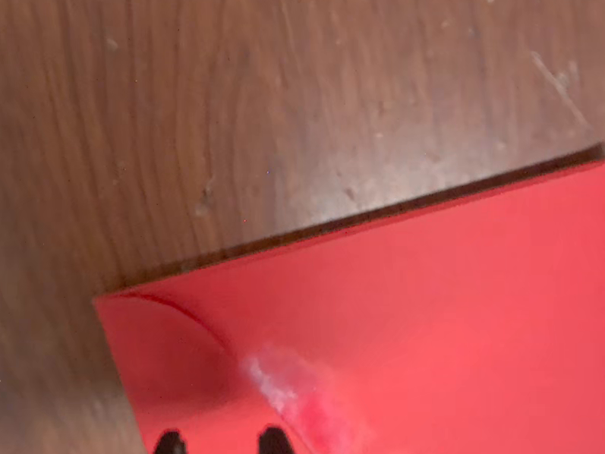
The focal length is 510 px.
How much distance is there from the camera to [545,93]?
10.9 centimetres

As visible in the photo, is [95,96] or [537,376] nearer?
[95,96]

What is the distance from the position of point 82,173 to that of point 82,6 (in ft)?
0.097

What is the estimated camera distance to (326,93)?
100 millimetres

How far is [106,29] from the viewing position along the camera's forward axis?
0.086 meters

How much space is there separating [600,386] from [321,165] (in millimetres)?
89

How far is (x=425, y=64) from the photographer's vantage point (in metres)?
0.102

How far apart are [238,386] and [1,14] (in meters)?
0.086

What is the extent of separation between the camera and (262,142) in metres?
0.100

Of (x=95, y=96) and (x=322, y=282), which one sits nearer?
(x=95, y=96)

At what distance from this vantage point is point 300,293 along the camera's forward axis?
11.2cm

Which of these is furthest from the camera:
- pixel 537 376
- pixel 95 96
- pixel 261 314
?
pixel 537 376

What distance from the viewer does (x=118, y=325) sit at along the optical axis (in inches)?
4.11

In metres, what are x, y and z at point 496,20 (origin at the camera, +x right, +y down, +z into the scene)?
(0.037, -0.038, 0.102)

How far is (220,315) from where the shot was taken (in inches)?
4.33

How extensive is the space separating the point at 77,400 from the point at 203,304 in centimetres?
3.5

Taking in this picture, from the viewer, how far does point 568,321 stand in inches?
5.17

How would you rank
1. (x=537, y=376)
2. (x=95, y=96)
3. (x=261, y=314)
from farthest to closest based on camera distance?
1. (x=537, y=376)
2. (x=261, y=314)
3. (x=95, y=96)

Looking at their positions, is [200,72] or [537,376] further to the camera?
[537,376]

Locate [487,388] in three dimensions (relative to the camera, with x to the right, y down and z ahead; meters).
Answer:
(0.042, 0.034, 0.134)

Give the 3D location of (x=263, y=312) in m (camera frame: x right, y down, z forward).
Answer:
(-0.009, 0.016, 0.112)

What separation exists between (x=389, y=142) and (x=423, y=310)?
3.7 centimetres
